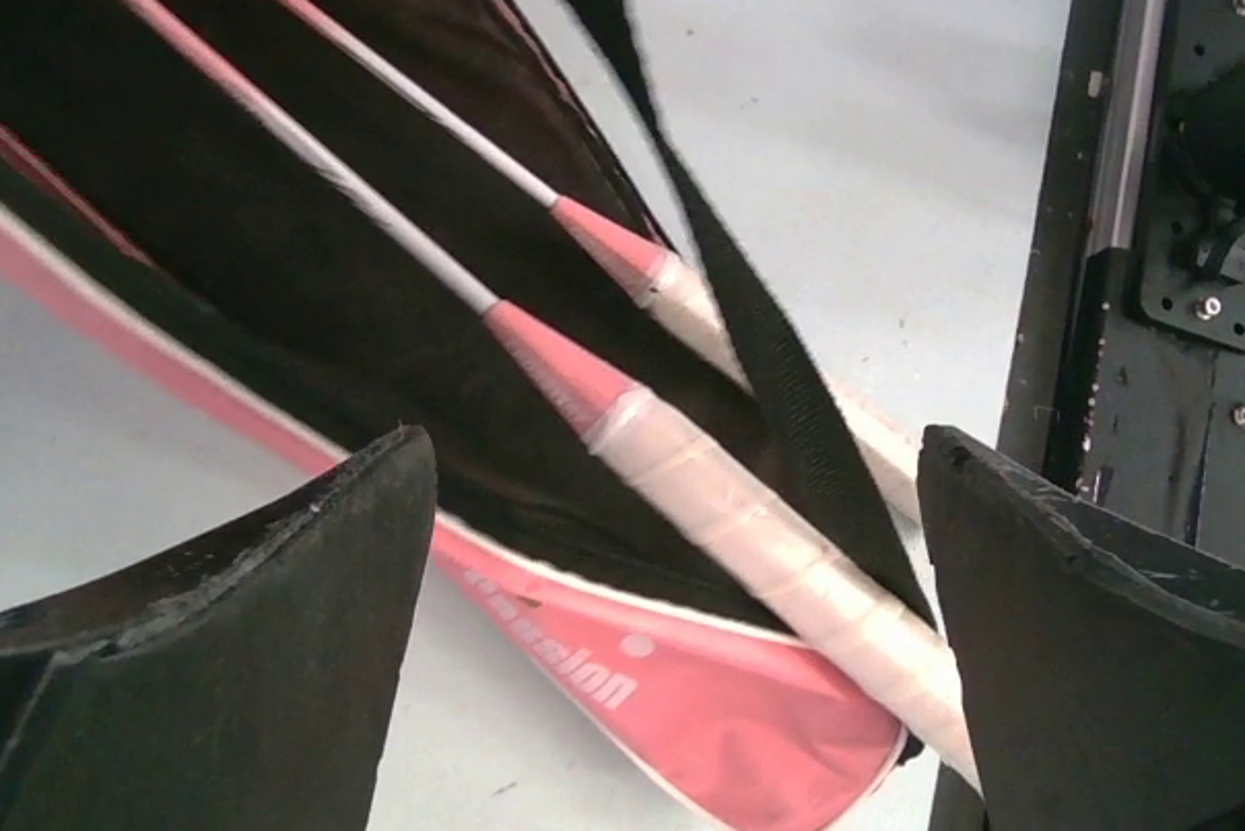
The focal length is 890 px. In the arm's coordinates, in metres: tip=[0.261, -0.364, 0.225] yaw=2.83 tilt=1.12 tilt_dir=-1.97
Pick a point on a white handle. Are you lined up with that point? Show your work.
White handle: pixel (654, 448)
Going straight down, the gripper lands at: (589, 501)
Offset right in the image ≈ 0.014 m
Offset up in the image ≈ 0.012 m
Image right, in the arm's axes = (cos(yaw), sin(yaw)) = (cos(2.83), sin(2.83)) = (-0.952, 0.307)
Image up, in the arm's axes = (-sin(yaw), cos(yaw)) = (-0.307, -0.952)
Move = offset right · image right + offset up · image up = 0.014 · (-0.952, 0.307) + 0.012 · (-0.307, -0.952) = (-0.017, -0.007) m
Target = tip + move = (0.261, -0.364) + (-0.017, -0.007) = (0.244, -0.371) m
Length of the move = √((-0.017)² + (-0.007)²) = 0.018 m
Lined up (within 0.02 m)? 0.018 < 0.02, so yes
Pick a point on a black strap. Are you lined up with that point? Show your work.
Black strap: pixel (813, 438)
Going straight down, the gripper lands at: (589, 501)
Offset right in the image ≈ 0.066 m
Offset up in the image ≈ 0.017 m
Image right, in the arm's axes = (cos(yaw), sin(yaw)) = (cos(2.83), sin(2.83)) = (-0.952, 0.307)
Image up, in the arm's axes = (-sin(yaw), cos(yaw)) = (-0.307, -0.952)
Move = offset right · image right + offset up · image up = 0.066 · (-0.952, 0.307) + 0.017 · (-0.307, -0.952) = (-0.068, 0.004) m
Target = tip + move = (0.261, -0.364) + (-0.068, 0.004) = (0.193, -0.360) m
Length of the move = √((-0.068)² + 0.004²) = 0.068 m
Lined up (within 0.02 m)? 0.068 ≥ 0.02, so no
